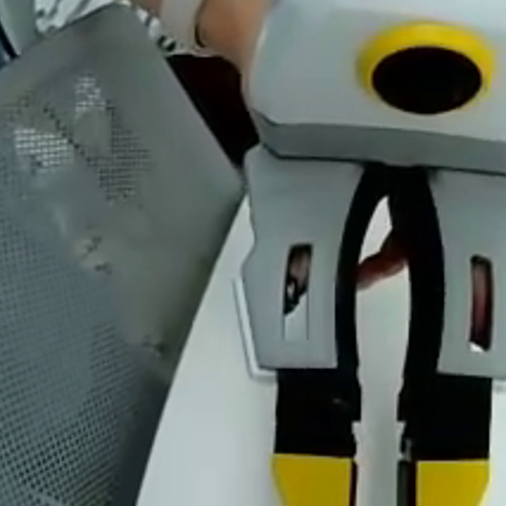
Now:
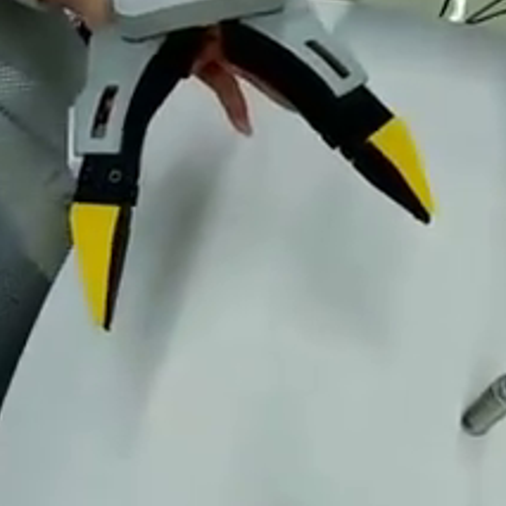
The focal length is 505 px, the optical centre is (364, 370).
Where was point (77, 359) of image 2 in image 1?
[236, 437]
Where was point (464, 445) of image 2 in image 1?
out of view
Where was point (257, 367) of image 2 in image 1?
hidden
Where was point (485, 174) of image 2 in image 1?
out of view
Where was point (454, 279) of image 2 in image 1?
out of view
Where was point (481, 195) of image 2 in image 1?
out of view
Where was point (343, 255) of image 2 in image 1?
hidden
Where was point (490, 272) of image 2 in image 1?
out of view
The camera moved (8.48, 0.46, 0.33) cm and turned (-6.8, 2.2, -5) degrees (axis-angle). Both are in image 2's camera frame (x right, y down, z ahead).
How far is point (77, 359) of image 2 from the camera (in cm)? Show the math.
Same point in image 1: (236, 437)
Lens distortion: too large to triangulate
Depth by eye ~ 25.4 cm
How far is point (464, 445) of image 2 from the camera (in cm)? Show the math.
Same point in image 1: out of view, so can't triangulate
Depth by eye ~ 25.8 cm
